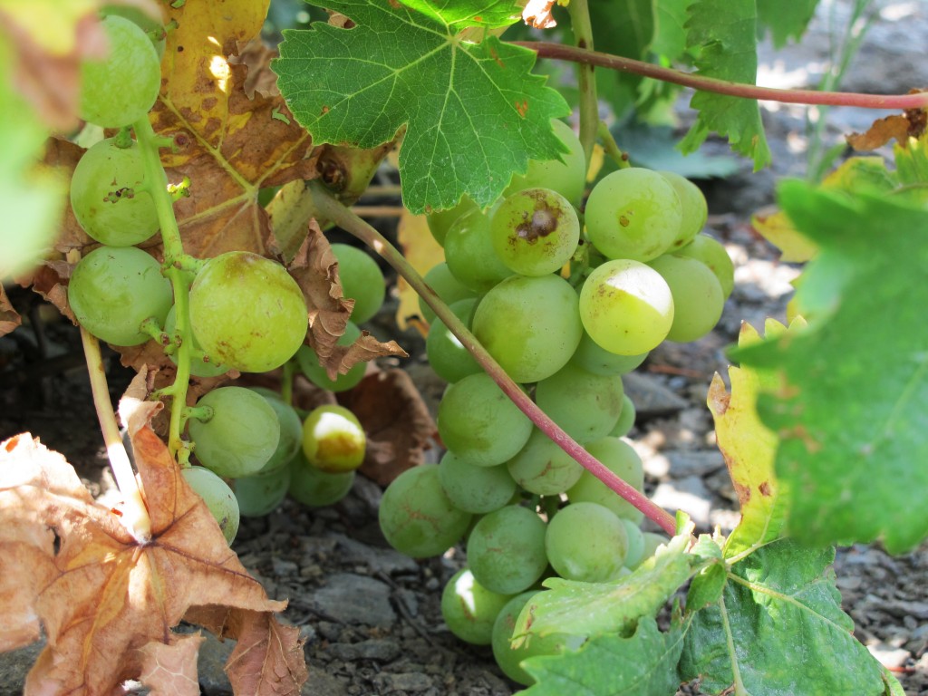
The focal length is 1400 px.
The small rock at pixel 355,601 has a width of 0.4in.
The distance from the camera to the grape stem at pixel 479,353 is 10.0in.
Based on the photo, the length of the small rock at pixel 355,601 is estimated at 0.7in.
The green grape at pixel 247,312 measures 0.8in across.
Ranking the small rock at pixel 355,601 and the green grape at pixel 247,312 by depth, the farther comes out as the small rock.
